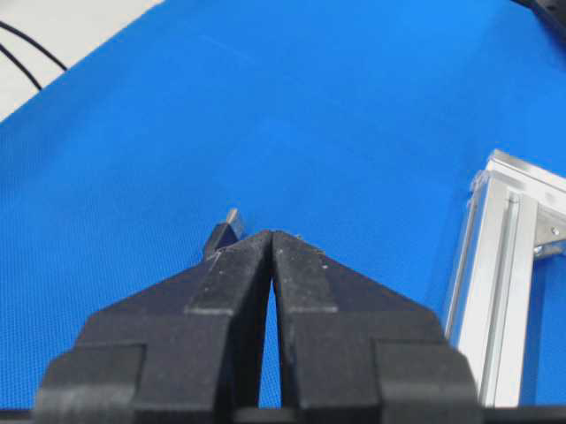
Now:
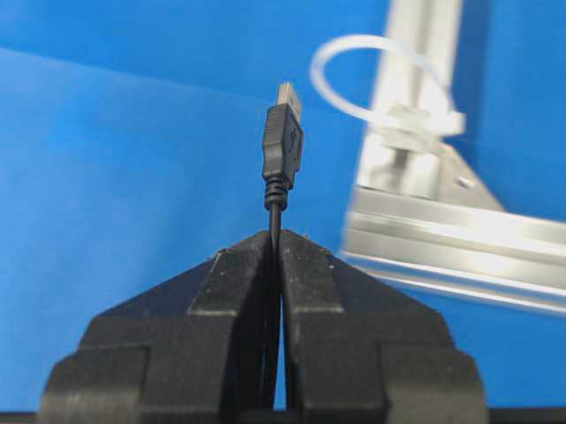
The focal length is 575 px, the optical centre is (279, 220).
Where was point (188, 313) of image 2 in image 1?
on the gripper
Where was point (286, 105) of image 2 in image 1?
moved
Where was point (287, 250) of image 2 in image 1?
on the gripper
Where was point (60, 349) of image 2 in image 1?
out of view
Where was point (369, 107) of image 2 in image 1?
out of view
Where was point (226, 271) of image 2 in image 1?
on the gripper
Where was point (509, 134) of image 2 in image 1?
out of view
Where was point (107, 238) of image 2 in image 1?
out of view
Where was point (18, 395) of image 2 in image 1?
out of view
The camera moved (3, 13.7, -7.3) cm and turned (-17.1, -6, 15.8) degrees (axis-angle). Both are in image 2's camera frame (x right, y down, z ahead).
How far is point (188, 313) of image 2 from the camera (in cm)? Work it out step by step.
In image 1: it moves with the camera, so can't triangulate
Depth by eye: about 8.2 cm
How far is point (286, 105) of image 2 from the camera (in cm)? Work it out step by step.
In image 1: it moved, so can't triangulate
Depth by eye: about 16.6 cm
